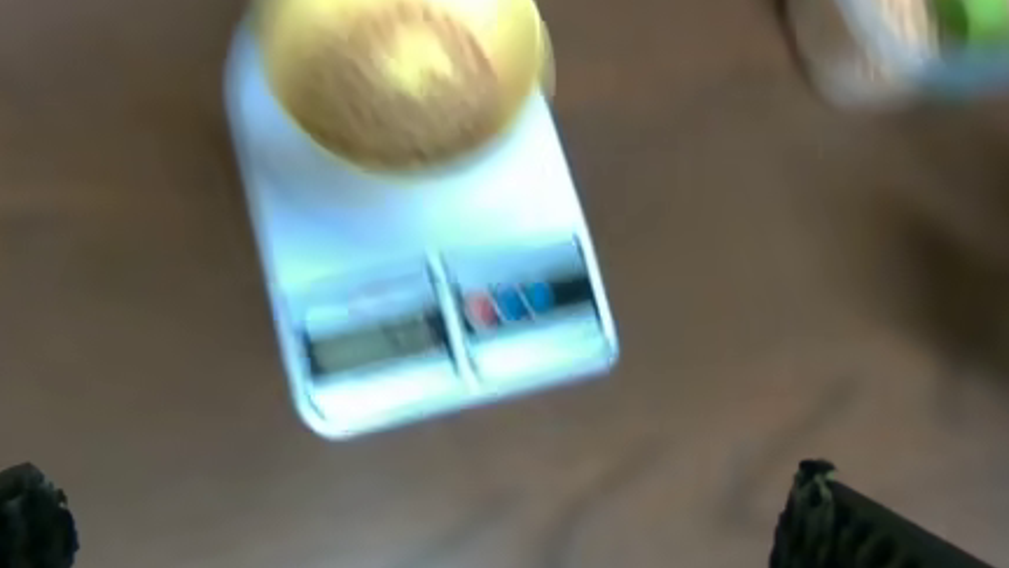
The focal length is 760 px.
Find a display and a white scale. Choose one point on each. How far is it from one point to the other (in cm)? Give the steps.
Display: pixel (400, 337), depth: about 34.5 cm
White scale: pixel (435, 288), depth: about 35.1 cm
Gap in the image plane: about 2.7 cm
Depth gap = 35.1 - 34.5 = 0.6 cm
Straight-line distance = sqrt(gap in the image plane^2 + depth gap^2) = sqrt(2.7^2 + 0.6^2) = 2.8 cm
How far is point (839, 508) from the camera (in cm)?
8.7
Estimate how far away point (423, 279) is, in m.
0.351
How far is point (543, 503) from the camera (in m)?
0.353
